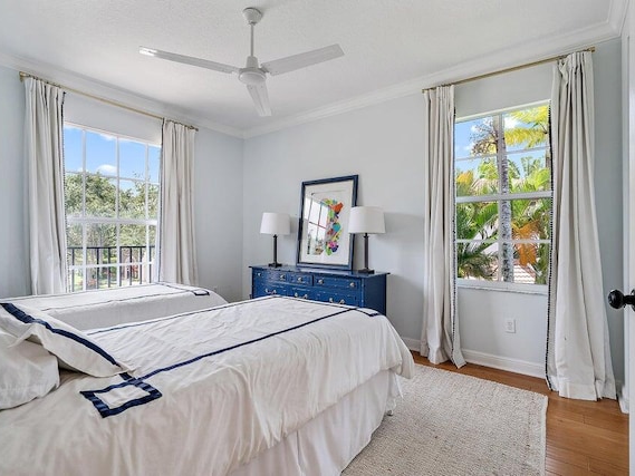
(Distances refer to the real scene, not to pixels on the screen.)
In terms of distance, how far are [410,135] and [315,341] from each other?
2.67 meters

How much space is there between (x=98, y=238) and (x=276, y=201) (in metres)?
2.11

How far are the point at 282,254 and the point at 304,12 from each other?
2.90 metres

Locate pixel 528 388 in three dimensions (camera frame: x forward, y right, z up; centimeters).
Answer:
(266, 164, -117)

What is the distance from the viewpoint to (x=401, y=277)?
3627 mm

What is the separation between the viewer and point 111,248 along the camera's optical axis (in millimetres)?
3910

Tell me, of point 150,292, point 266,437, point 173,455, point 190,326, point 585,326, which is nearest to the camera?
point 173,455

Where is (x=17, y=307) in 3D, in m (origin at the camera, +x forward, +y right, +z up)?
(1.37, -1.16, -0.27)

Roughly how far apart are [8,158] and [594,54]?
4901 millimetres

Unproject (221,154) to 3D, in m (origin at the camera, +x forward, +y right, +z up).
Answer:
(4.90, -1.35, 1.18)

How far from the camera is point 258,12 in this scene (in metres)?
2.38

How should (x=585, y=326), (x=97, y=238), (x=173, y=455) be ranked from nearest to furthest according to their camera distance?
(x=173, y=455) < (x=585, y=326) < (x=97, y=238)

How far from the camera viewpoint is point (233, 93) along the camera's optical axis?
378 centimetres

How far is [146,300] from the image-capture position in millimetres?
2828

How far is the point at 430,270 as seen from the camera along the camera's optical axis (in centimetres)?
329

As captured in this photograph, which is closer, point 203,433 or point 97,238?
point 203,433

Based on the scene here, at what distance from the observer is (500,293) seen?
3092 mm

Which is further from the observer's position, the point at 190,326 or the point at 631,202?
the point at 190,326

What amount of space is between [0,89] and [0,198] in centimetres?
95

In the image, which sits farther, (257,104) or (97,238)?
(97,238)

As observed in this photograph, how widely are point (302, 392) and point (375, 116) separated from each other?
317cm

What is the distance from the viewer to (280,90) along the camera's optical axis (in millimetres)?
3717

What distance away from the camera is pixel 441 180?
3.23 meters
